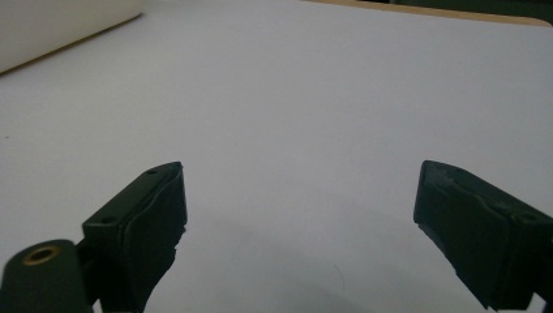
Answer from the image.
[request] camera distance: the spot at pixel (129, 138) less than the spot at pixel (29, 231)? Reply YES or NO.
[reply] NO.
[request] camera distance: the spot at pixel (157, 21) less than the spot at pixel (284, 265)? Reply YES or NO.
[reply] NO.
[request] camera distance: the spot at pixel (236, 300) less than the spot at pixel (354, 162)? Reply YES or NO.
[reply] YES.
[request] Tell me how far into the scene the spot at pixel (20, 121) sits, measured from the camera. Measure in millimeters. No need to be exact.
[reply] 229 mm.
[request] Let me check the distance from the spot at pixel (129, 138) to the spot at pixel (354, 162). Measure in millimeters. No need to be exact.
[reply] 162 mm.
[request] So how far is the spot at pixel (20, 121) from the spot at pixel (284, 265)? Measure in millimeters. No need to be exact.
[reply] 246 mm.
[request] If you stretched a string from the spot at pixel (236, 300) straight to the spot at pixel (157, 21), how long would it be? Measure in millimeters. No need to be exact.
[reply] 388 mm.
